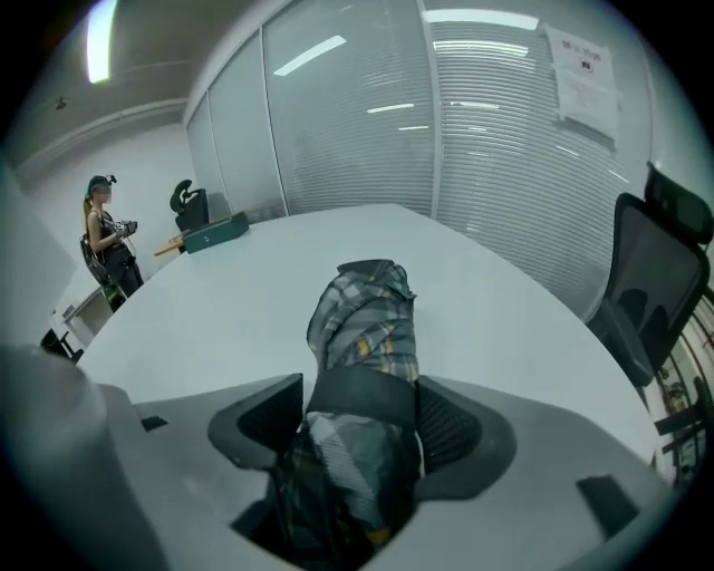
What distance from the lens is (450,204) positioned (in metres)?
0.675

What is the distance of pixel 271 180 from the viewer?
1080 mm

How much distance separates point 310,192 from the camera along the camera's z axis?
1.001 metres

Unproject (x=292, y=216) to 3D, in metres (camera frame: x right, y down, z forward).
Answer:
(-0.285, -0.317, 0.686)

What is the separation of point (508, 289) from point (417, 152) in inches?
29.20

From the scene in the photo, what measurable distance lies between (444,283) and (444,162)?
0.708 metres

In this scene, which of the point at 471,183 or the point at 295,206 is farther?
the point at 295,206

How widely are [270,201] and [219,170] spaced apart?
971 millimetres

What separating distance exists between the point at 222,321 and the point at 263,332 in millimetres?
73

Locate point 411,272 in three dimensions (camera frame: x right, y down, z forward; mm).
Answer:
(78, -23, 236)

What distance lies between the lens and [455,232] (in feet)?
1.238

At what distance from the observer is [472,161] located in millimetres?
520

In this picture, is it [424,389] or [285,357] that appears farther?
[285,357]

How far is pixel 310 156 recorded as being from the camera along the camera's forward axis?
2.782 feet

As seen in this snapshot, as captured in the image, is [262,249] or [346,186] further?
[346,186]

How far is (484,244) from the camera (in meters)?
0.685

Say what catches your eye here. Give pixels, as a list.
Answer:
- umbrella [363,325]

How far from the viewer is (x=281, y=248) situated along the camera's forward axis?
1.208 ft
